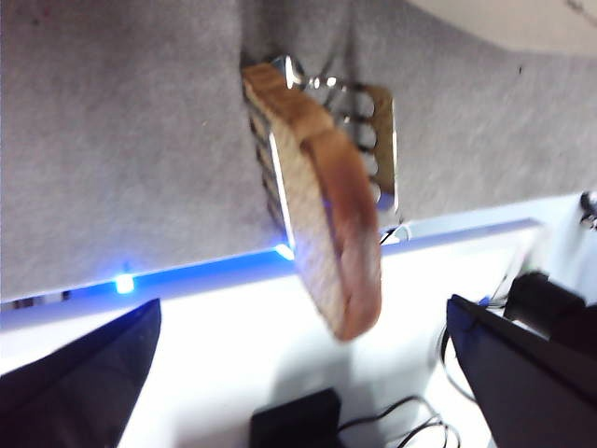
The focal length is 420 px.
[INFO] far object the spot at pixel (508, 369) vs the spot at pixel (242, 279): spot at pixel (242, 279)
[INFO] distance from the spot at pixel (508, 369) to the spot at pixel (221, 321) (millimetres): 262
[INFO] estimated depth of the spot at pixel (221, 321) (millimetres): 317
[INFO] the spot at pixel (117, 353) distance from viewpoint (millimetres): 81
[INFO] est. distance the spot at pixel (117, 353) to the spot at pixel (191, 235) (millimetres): 199
